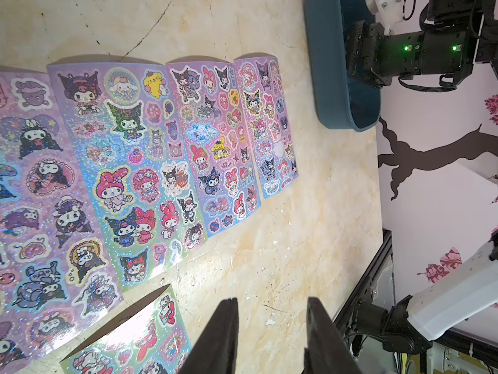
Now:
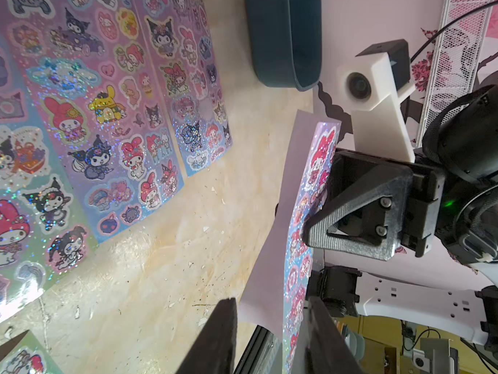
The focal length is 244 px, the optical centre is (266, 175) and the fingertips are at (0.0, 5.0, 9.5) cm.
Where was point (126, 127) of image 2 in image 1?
[229, 162]
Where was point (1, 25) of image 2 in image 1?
[177, 109]
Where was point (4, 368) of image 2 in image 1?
[159, 301]
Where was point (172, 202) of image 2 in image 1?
[252, 216]
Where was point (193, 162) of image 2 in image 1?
[268, 188]
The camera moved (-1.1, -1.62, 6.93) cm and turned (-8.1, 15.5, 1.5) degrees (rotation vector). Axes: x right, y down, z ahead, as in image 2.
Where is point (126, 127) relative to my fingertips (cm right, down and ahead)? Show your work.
In image 1: (229, 162)
Lens distortion: small
Corrected for the turn = (229, 162) rotated by (8.1, -15.5, -1.5) degrees = (154, 126)
Shift in x = 154 - 126 = 28 px
Pixels from centre = 154 - 266 = -112 px
Depth = (focal length · move right - pixels from centre · move ahead) / shift = (244 · (-1.1) - (-112) · 6.93) / 28 = (-268.4 - (-776.16)) / 28 = 507.76 / 28 = 18.1 cm
Right of the camera ≈ -10.4 cm
Down from the camera ≈ -3.4 cm
Offset = (right, down, depth) - fingertips = (-10.4, -3.4, 18.1) - (0.0, 5.0, 9.5) = (-10.4, -8.4, 8.6) cm
Would closing now pinch that exact spot? no
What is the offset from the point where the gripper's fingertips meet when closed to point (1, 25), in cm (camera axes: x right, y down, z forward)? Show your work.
In image 1: (177, 109)
Lens distortion: small
Corrected for the turn = (177, 109) rotated by (8.1, -15.5, -1.5) degrees = (81, 60)
Shift in x = 81 - 1 = 80 px
Pixels from centre = 81 - 266 = -185 px
Depth = (focal length · move right - pixels from centre · move ahead) / shift = (244 · (-1.1) - (-185) · 6.93) / 80 = (-268.4 - (-1282.05)) / 80 = 1013.65 / 80 = 12.7 cm
Right of the camera ≈ -13.9 cm
Down from the camera ≈ -7.4 cm
Offset = (right, down, depth) - fingertips = (-13.9, -7.4, 12.7) - (0.0, 5.0, 9.5) = (-13.9, -12.4, 3.2) cm
Would closing now pinch that exact spot? no
